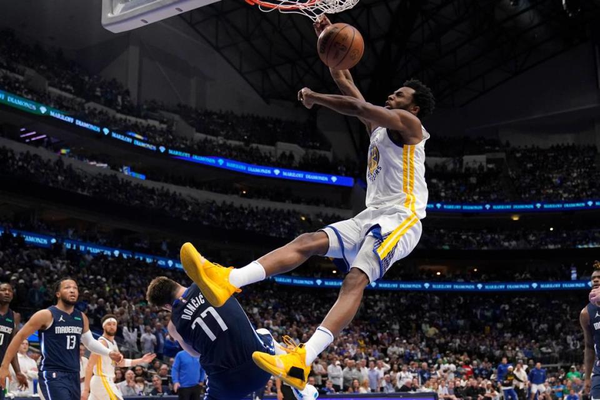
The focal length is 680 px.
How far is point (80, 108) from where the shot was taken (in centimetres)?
2956

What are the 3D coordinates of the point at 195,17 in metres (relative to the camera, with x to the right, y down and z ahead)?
(-5.60, -9.84, 36.38)

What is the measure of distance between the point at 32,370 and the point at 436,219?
31333mm

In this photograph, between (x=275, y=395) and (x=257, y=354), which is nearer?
(x=257, y=354)

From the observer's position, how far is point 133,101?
3506 centimetres

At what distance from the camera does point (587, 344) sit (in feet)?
23.8

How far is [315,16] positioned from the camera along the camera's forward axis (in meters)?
6.49

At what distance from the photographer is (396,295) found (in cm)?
3638

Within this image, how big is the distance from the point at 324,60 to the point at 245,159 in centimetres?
3012

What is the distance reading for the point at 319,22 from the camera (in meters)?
6.13

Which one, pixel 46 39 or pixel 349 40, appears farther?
pixel 46 39

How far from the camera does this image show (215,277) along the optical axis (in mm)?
4480

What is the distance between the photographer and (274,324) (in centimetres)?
2448

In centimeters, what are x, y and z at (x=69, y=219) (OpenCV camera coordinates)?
(-1074, 92, 3142)

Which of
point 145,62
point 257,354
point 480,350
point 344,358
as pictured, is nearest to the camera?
point 257,354

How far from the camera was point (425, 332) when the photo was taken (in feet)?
105

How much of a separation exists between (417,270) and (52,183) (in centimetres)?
2165

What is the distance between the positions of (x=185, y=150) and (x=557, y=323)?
20.0 metres

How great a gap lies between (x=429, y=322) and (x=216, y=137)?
578 inches

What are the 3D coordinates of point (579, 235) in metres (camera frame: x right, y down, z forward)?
(15.05, 1.93, 36.38)

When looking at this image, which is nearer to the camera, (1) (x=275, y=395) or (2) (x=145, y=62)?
(1) (x=275, y=395)

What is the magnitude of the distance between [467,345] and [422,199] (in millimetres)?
26524

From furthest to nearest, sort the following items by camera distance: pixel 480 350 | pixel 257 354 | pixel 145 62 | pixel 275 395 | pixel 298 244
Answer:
pixel 145 62 → pixel 480 350 → pixel 275 395 → pixel 298 244 → pixel 257 354
